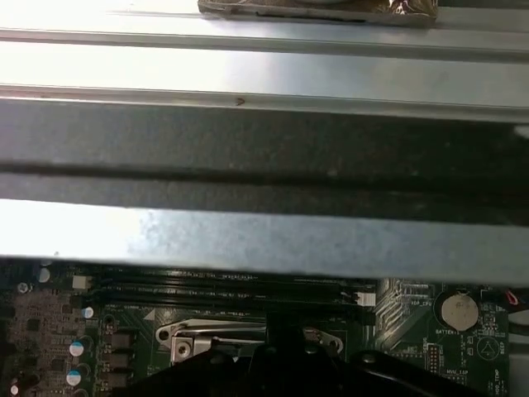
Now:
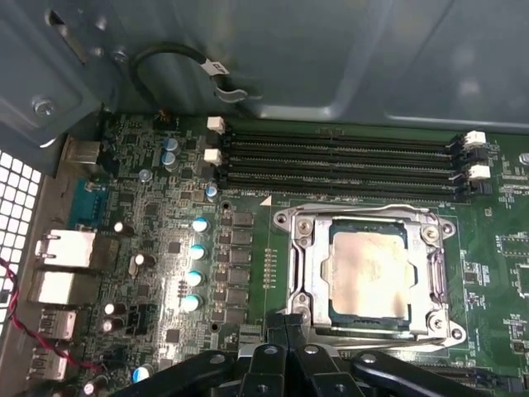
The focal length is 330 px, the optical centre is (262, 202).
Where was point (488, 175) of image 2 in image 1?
[373, 304]
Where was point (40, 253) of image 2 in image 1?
out of view
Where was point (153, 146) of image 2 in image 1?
hidden
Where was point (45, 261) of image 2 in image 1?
out of view
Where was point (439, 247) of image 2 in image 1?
hidden
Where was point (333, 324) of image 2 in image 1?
out of view
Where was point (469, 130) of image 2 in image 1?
hidden
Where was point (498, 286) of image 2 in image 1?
out of view
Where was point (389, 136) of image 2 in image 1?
hidden
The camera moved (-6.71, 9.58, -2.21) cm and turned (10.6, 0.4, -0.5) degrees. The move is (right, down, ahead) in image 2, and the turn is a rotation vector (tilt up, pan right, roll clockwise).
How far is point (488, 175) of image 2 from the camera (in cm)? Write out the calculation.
In image 1: (373, 304)
Lens distortion: small
Without the rotation = (373, 304) rotated by (-10.6, -0.4, 0.5) degrees = (378, 377)
Disparity in y = 377 - 175 = 202 px
Pixels from centre = 377 - 202 = 175 px
Depth = (focal length × move down - pixels from centre × move ahead) / disparity = (330 × 9.58 - 175 × (-2.21)) / 202 = (3161.4 - (-386.75)) / 202 = 3548.15 / 202 = 17.6 cm
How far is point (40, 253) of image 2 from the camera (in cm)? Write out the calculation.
In image 1: out of view, so can't triangulate
Depth by eye ≈ 15.3 cm
